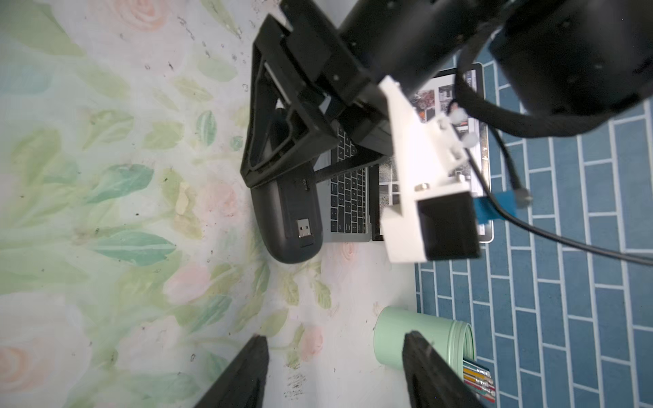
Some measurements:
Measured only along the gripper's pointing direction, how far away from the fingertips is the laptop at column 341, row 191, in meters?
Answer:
approx. 0.303 m
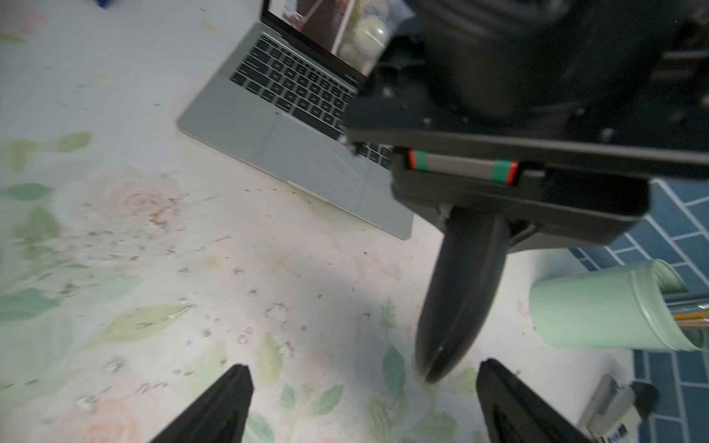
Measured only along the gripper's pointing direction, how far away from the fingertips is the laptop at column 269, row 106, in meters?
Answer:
approx. 0.309 m
